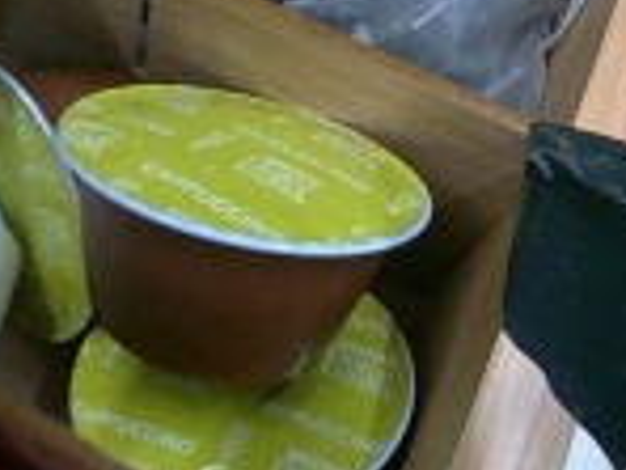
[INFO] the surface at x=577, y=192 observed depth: 8.6 cm
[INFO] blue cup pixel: blue cup not visible
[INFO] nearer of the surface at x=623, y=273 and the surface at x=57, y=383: the surface at x=623, y=273
